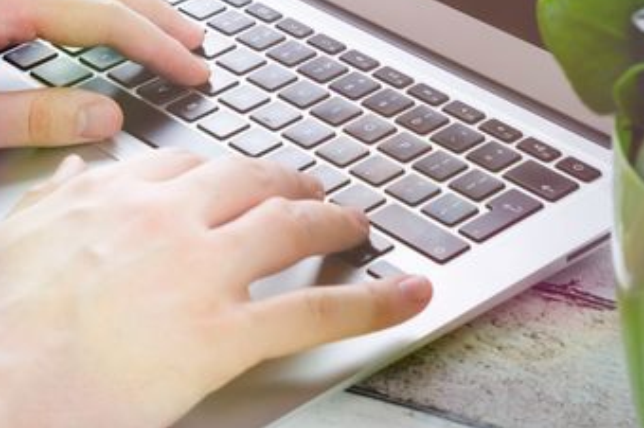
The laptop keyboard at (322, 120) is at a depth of 90 centimetres.
